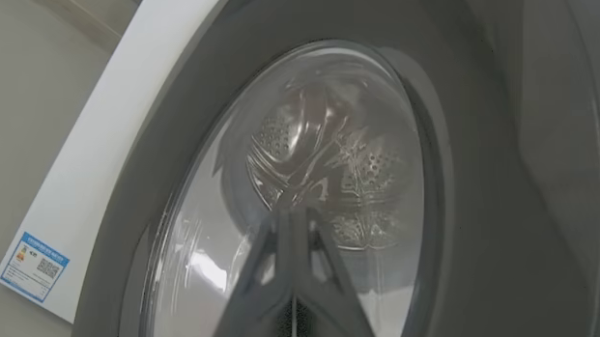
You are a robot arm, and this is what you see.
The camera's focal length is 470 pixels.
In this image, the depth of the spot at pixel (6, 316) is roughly 67.5 centimeters.
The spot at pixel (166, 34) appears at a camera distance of 48.0 centimeters.
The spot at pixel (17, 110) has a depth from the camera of 95.9 centimeters.
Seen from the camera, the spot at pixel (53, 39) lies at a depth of 117.0 centimeters.
